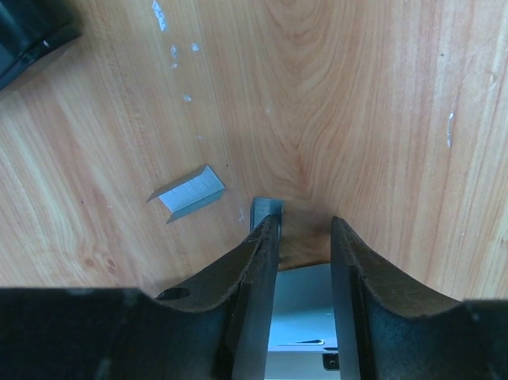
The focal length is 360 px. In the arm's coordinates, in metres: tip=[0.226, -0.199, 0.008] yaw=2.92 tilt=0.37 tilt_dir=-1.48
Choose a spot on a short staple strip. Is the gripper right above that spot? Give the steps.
Short staple strip: at (266, 210)
Where the gripper would land: (304, 221)
Gap right in the image ≈ -0.015 m
Gap up in the image ≈ 0.005 m
Image right, in the arm's axes = (cos(yaw), sin(yaw)) = (cos(2.92), sin(2.92)) = (-0.976, 0.220)
Image up, in the arm's axes = (-sin(yaw), cos(yaw)) = (-0.220, -0.976)
Move = gap right * image right + gap up * image up = -0.015 * (-0.976, 0.220) + 0.005 * (-0.220, -0.976) = (0.014, -0.008) m
New position = tip + move = (0.226, -0.199) + (0.014, -0.008) = (0.240, -0.207) m
Length of the move = sqrt(0.014^2 + (-0.008)^2) = 0.016 m
Lined up (within 0.02 m)? 0.016 < 0.02, so yes
